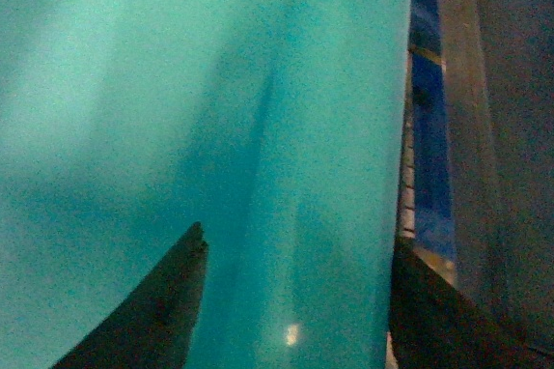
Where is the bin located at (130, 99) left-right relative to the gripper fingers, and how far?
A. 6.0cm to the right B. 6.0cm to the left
B
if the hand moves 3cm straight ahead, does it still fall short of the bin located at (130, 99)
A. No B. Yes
B
